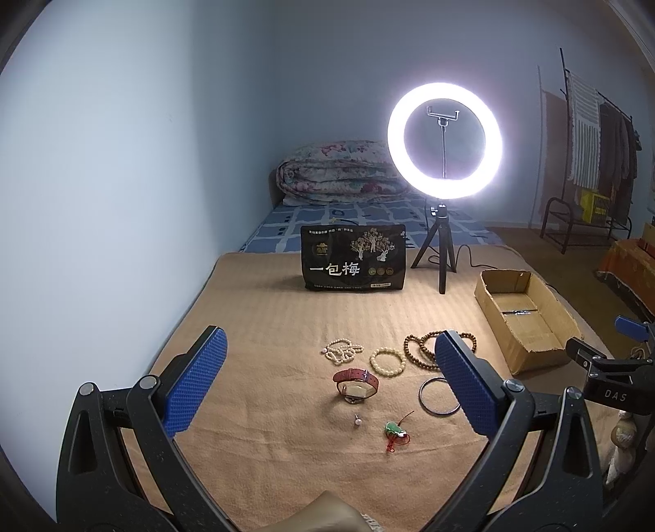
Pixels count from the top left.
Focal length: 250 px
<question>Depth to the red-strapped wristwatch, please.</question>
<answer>0.337 m</answer>
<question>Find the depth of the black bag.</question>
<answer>0.565 m</answer>
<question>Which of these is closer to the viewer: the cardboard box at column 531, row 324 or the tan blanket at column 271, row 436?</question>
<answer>the tan blanket</answer>
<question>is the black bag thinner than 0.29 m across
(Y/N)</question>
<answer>Y</answer>
